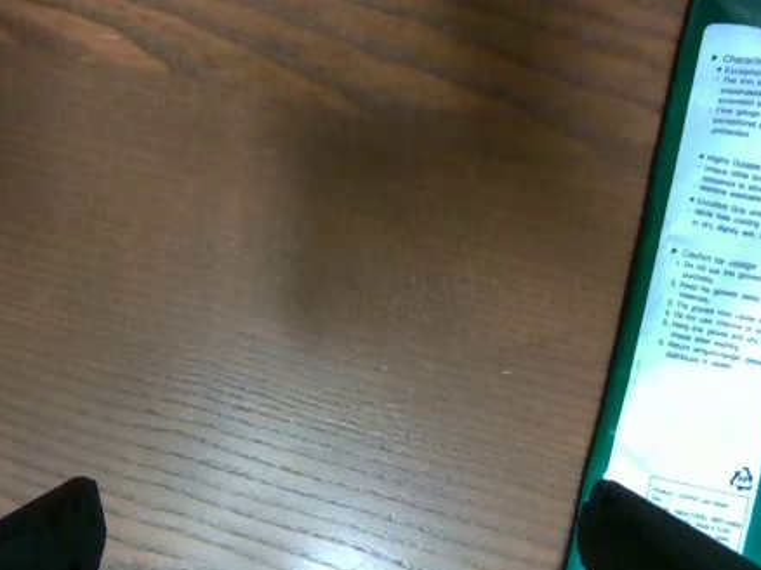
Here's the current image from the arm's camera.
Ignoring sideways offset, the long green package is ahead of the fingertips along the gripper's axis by eighty-three millimetres.
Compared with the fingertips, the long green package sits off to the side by one hundred thirty-nine millimetres right.
